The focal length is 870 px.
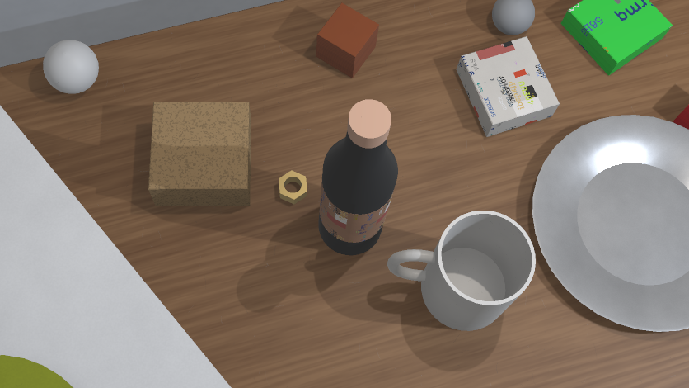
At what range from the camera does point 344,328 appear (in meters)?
0.790

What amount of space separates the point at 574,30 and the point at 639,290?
0.274m

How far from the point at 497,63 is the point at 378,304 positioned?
264mm

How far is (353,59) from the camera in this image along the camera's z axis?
0.845 metres

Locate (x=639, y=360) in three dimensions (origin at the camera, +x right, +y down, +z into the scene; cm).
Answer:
(26.8, 15.0, 79.4)

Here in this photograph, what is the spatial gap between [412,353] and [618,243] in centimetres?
22.4

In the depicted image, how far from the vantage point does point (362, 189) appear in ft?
2.203

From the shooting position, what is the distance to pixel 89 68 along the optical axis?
32.51 inches

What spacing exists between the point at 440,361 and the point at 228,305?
0.648 feet

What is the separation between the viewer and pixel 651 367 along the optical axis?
793 millimetres

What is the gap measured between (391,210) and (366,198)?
0.155m

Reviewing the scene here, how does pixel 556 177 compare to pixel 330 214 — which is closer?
pixel 330 214

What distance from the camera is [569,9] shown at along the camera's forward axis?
89.0 centimetres

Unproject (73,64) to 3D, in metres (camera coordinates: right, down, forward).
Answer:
(-0.253, -0.121, 0.815)

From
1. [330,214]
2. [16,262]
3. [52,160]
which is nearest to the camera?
[16,262]

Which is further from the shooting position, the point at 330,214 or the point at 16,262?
the point at 330,214

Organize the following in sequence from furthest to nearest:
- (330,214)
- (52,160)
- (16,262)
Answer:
(52,160), (330,214), (16,262)

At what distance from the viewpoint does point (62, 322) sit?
0.362 metres

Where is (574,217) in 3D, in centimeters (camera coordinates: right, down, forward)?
(21.8, 2.2, 83.4)

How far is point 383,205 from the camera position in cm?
70.9

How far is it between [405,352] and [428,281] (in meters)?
0.072

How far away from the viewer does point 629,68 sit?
901 millimetres
